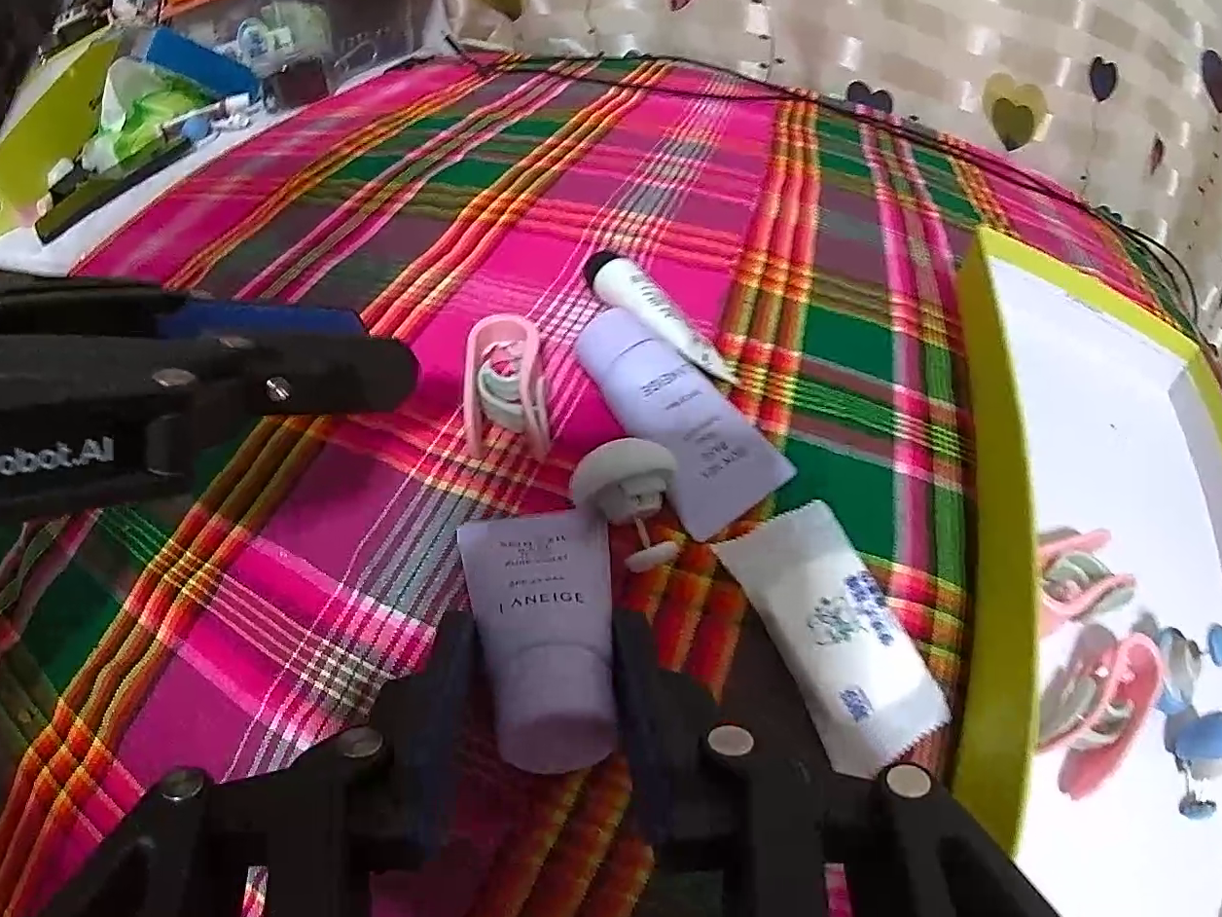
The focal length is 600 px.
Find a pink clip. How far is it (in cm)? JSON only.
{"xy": [503, 373], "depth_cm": 17.4}
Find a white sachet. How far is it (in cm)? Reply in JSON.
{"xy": [871, 694], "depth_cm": 11.4}
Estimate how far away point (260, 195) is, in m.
0.310
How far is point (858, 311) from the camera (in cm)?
20.9
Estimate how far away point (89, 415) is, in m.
0.066
